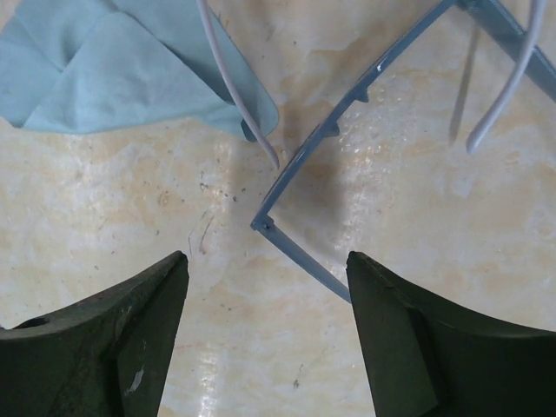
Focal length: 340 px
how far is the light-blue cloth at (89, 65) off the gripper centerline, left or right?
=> Looks like 0.097 m to the left.
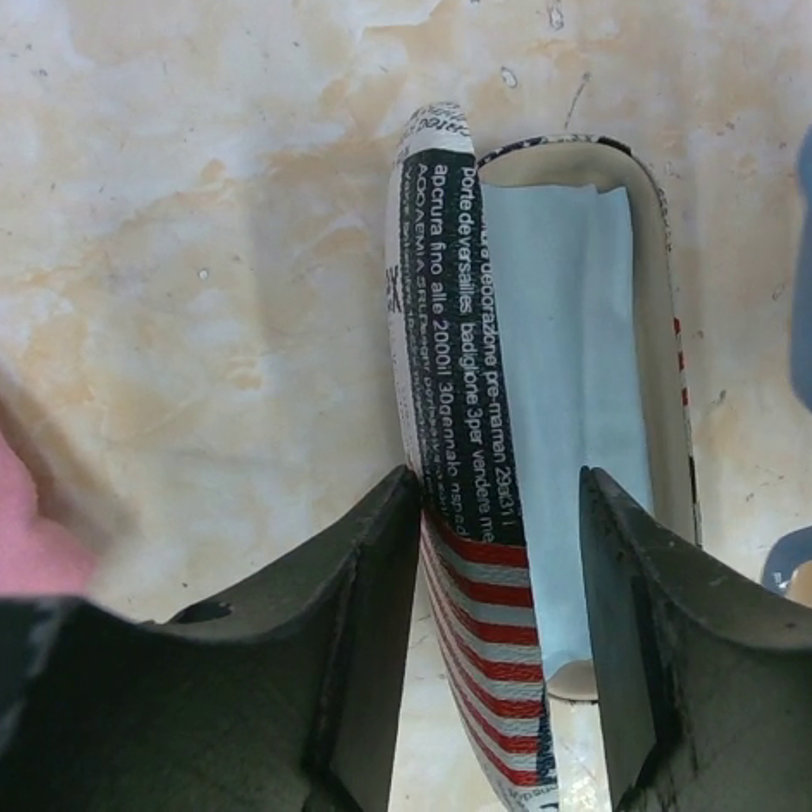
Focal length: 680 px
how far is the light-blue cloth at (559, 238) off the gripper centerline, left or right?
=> Looks like 0.014 m to the right.
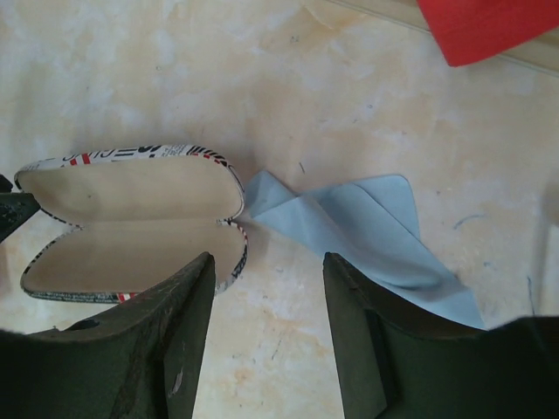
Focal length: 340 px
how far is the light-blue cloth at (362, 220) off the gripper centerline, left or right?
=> Looks like 0.055 m to the right.
